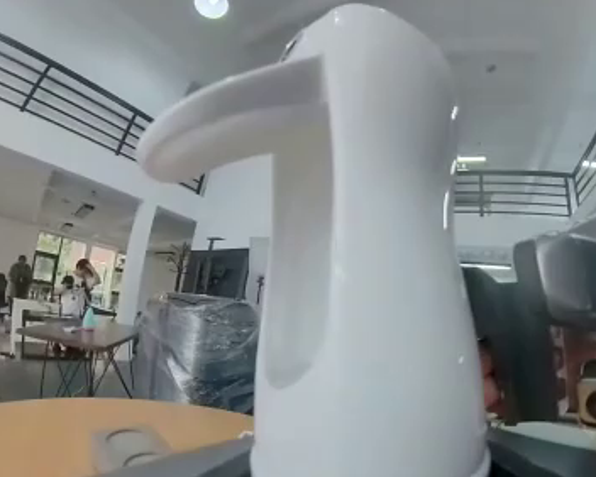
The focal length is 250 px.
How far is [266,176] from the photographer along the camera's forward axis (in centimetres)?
417.7

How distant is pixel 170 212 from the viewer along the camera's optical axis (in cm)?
473.2

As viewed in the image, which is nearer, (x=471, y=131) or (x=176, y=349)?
(x=176, y=349)

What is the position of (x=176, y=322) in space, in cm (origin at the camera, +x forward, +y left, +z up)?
(139.3, 70.4, -44.3)

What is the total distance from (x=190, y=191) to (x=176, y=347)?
415.0cm

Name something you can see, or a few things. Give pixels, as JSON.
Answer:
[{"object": "bottle", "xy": [363, 295]}]

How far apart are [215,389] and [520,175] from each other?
5.336 metres

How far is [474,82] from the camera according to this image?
14.159ft

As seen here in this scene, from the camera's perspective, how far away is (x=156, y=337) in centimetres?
142.4

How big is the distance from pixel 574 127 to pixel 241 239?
7465 mm

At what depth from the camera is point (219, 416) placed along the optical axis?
0.702m

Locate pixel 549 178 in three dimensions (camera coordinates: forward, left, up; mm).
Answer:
(3316, -4392, 1402)

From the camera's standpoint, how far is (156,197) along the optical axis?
4.442m

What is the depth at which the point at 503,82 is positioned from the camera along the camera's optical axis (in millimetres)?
3967

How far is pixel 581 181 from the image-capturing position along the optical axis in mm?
2811

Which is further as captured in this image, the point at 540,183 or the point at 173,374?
the point at 540,183

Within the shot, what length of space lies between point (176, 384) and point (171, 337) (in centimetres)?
26.5

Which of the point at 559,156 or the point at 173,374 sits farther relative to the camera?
the point at 559,156
